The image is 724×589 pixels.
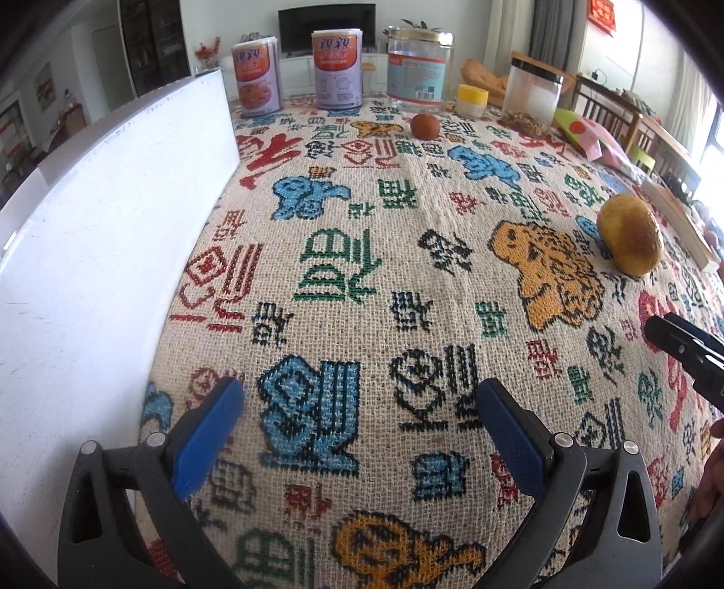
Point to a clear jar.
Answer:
[416, 73]

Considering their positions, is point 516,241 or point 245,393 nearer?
point 245,393

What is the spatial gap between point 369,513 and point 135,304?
0.468ft

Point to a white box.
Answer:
(91, 254)

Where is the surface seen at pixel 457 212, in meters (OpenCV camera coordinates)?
(0.070, -0.062, 0.183)

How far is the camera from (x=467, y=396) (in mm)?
111

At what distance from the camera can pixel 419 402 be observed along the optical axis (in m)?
0.111

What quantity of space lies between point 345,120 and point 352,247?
0.748ft

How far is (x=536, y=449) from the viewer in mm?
62

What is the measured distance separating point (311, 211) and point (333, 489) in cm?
16.4

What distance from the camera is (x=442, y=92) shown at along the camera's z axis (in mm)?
291

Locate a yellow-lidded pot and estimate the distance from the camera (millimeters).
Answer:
(472, 101), 300 millimeters

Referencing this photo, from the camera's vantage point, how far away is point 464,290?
5.57 inches

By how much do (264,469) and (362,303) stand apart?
90mm

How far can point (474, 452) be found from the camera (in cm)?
9.6

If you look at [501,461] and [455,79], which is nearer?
[501,461]

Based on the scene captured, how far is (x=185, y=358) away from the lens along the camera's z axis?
12.0 cm

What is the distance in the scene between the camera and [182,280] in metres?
0.149

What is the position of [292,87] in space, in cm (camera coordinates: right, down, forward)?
(-60.1, -194.7, 196.7)

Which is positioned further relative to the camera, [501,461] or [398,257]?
[398,257]
